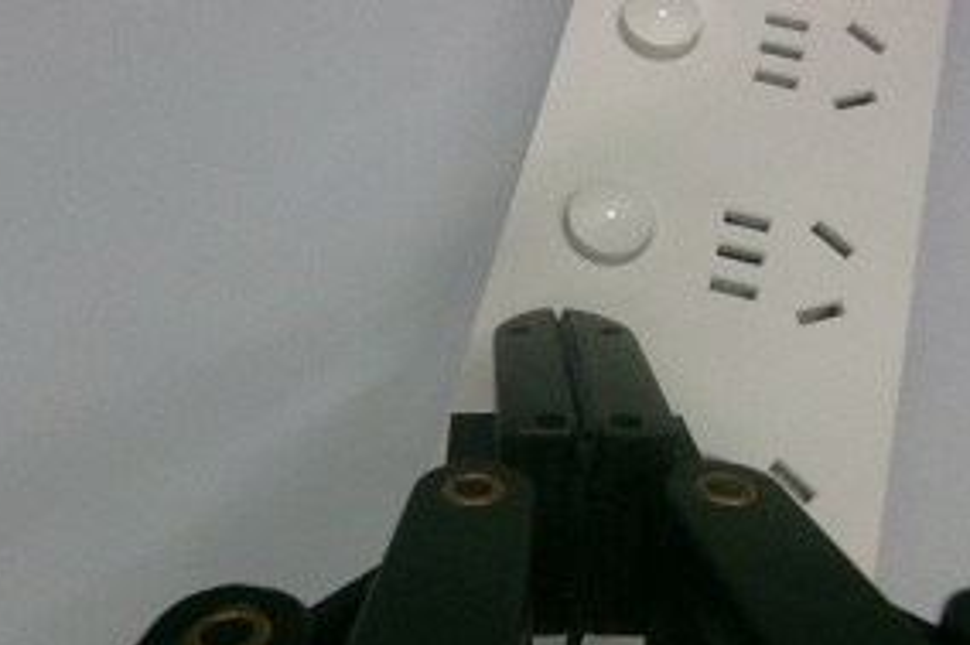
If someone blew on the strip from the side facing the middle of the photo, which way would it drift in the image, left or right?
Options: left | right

right

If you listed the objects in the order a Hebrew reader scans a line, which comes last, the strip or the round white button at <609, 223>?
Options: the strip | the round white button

the round white button

